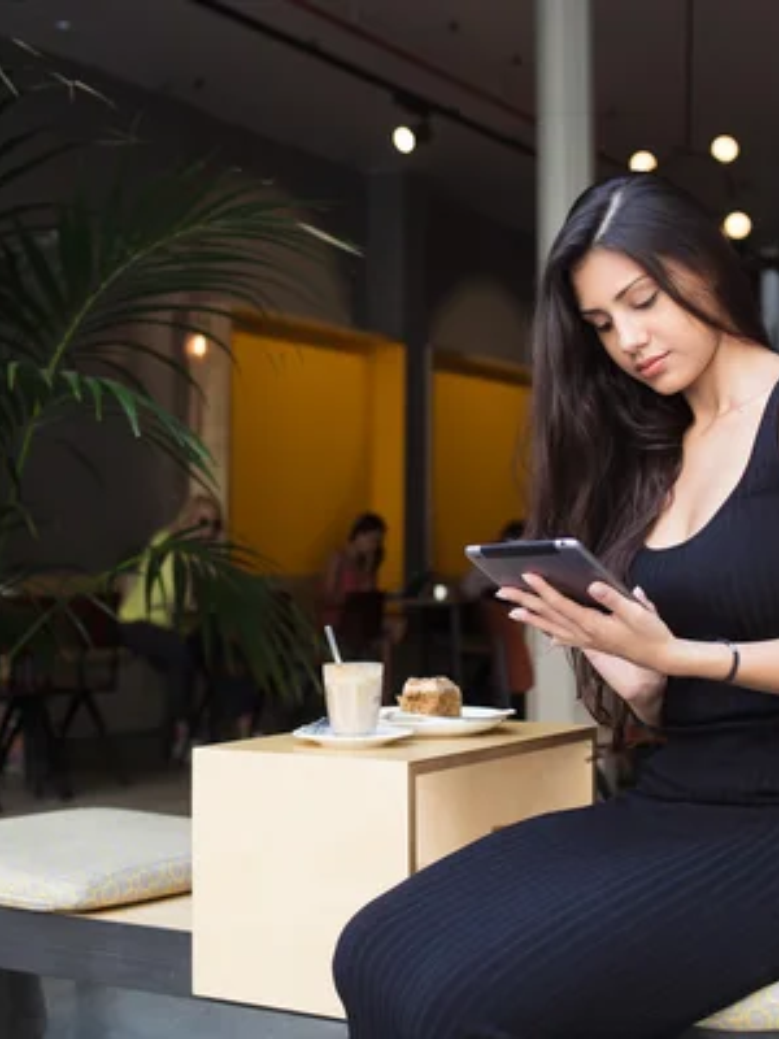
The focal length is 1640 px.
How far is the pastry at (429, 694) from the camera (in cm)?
218.8
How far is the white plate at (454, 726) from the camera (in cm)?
214.8
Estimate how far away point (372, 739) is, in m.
2.01
